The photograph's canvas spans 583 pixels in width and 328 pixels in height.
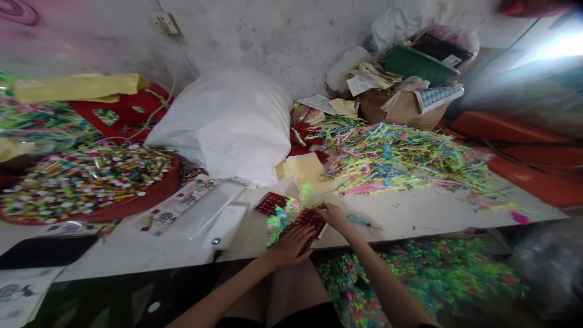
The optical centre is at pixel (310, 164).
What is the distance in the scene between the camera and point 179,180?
0.560 meters

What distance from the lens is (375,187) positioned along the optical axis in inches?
22.93

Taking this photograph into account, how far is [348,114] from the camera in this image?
3.065 ft

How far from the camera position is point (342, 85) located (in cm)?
91.7

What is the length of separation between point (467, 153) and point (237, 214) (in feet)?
3.494

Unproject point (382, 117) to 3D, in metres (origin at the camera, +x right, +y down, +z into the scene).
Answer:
(0.396, -0.341, 0.791)

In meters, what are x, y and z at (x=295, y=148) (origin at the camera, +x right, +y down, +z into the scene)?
(-0.082, -0.114, 0.775)

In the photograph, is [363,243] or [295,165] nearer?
[363,243]

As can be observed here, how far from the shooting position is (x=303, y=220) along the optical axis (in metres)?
0.472

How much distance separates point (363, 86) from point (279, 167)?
67.5 cm

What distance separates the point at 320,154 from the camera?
76.2cm

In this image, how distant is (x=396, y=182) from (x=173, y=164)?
851mm

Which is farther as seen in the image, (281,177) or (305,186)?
(281,177)

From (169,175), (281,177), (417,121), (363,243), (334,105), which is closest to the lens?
(363,243)

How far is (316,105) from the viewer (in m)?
0.954

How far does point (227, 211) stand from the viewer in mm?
449

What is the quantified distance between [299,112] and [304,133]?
1.127 ft

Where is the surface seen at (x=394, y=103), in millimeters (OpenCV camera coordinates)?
(409, -392, 699)

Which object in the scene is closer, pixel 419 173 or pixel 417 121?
pixel 419 173

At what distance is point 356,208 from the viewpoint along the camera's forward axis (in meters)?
0.512

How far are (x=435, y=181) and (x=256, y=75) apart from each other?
1081 mm

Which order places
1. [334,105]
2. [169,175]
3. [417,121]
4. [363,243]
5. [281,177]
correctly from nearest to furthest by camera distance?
1. [363,243]
2. [169,175]
3. [281,177]
4. [417,121]
5. [334,105]

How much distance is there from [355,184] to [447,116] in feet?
3.906
